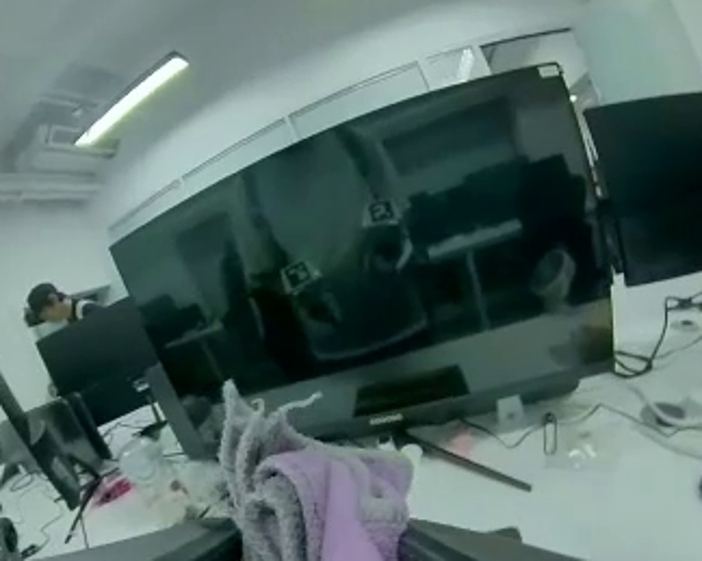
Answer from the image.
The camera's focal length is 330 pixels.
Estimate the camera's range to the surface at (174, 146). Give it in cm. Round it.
305 cm
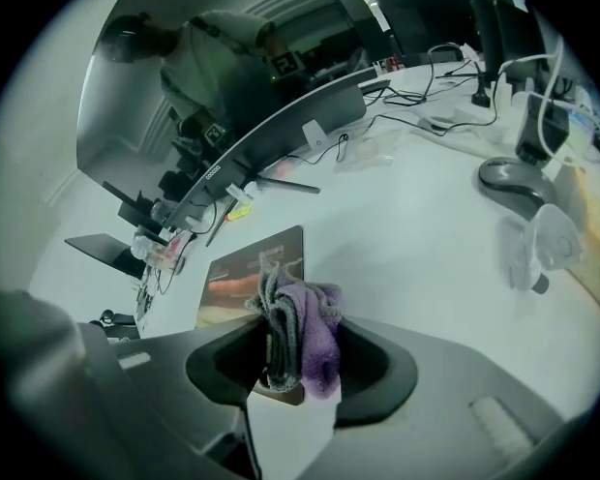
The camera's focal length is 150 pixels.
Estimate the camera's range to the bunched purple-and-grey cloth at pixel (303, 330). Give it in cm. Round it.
8 cm
